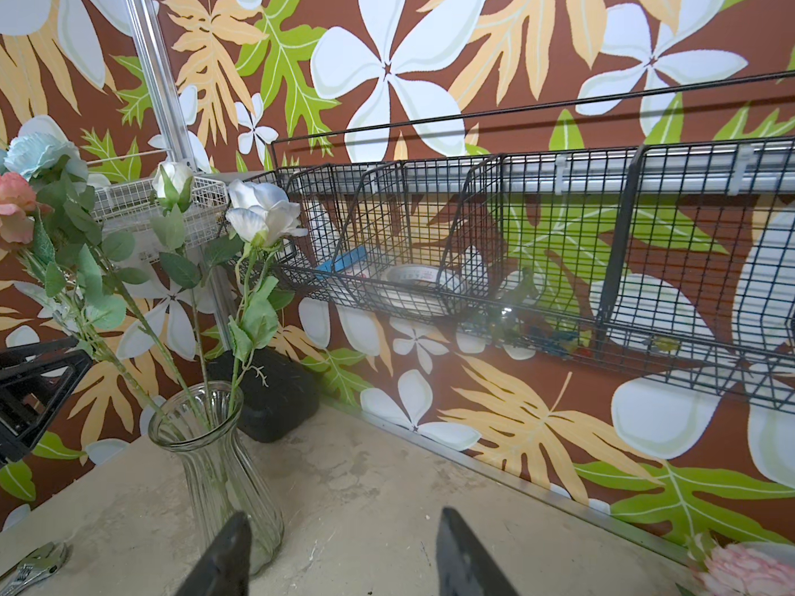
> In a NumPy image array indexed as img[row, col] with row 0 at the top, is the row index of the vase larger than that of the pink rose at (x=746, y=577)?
no
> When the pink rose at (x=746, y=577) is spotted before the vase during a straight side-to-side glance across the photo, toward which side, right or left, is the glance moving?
left
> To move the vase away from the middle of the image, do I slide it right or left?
left
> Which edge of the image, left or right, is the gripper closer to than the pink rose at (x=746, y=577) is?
left
